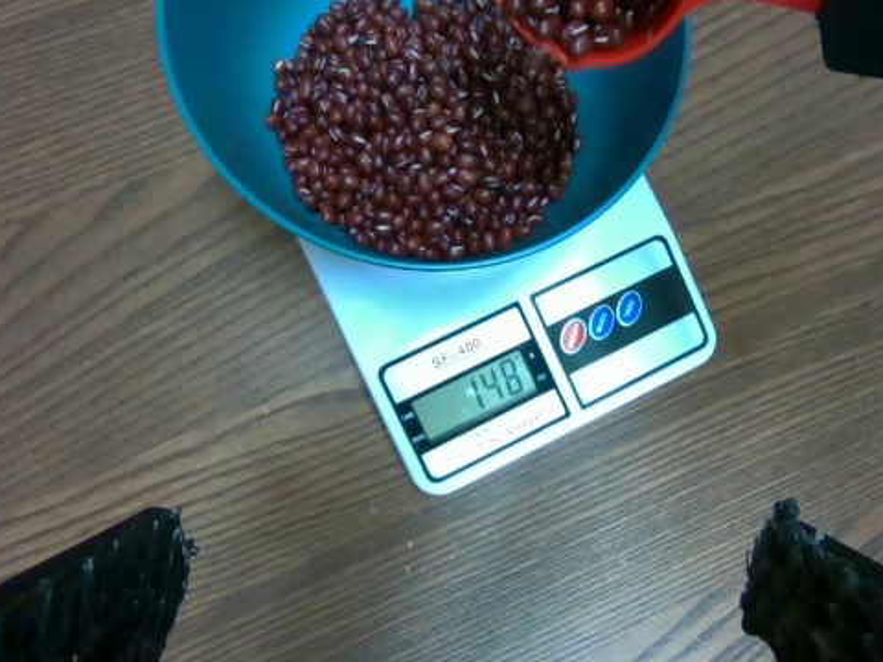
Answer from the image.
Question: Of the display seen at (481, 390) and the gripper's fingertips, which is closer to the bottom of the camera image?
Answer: the gripper's fingertips

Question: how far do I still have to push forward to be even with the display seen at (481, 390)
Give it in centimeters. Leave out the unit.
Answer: 15.3

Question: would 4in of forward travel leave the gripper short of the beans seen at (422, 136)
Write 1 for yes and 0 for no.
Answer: 1

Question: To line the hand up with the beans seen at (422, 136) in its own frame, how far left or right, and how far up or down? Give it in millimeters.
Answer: left: 21, up: 40

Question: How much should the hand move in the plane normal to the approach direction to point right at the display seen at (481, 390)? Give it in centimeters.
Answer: right: 0.2, down: 6.5

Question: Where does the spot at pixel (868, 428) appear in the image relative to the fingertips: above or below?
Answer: above

